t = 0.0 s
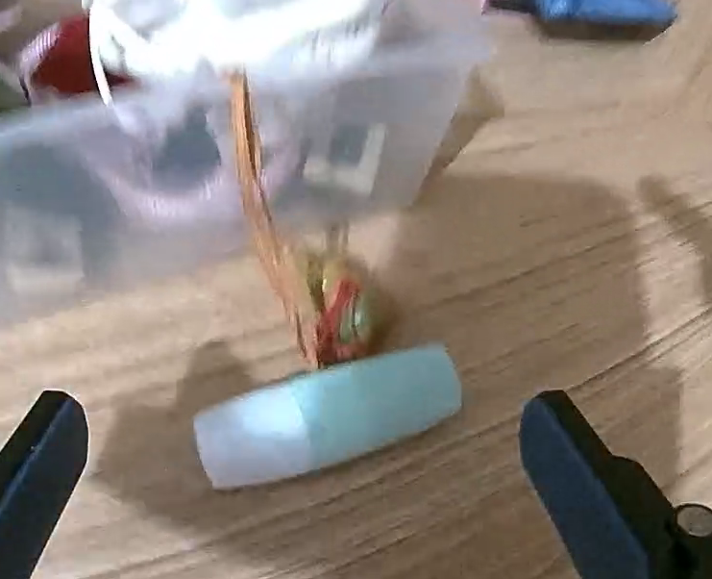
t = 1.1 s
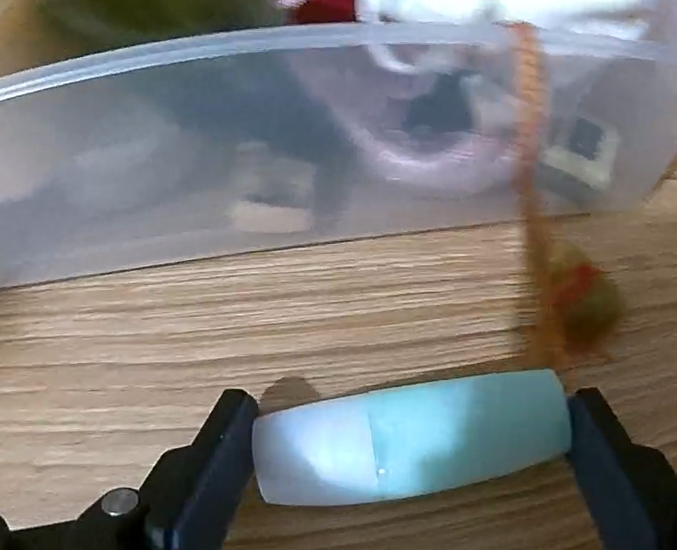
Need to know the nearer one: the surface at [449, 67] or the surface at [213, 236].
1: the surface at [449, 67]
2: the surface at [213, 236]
1: the surface at [449, 67]
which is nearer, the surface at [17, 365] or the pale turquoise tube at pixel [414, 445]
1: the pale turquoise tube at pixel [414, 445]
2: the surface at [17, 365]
1: the pale turquoise tube at pixel [414, 445]
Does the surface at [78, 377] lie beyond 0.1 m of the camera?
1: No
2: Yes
2: Yes
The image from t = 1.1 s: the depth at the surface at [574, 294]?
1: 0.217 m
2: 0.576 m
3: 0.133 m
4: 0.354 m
3: 0.133 m
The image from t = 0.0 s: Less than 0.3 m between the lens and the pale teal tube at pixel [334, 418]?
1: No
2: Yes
2: Yes
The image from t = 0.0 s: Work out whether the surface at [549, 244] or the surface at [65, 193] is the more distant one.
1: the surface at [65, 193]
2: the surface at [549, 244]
2: the surface at [549, 244]
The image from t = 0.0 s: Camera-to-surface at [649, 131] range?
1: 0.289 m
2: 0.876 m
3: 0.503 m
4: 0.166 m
1: 0.289 m
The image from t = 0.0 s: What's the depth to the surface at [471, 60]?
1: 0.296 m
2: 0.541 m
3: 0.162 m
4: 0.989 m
3: 0.162 m
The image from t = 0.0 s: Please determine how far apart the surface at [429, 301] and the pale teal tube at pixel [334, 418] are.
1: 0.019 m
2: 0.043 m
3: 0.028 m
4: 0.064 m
4: 0.064 m
